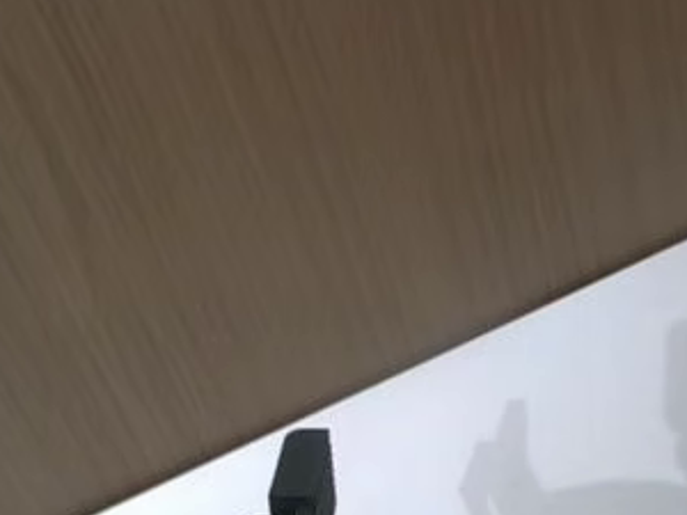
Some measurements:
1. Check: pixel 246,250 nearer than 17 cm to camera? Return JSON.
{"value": false}
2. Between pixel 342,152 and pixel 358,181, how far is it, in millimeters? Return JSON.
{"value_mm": 15}
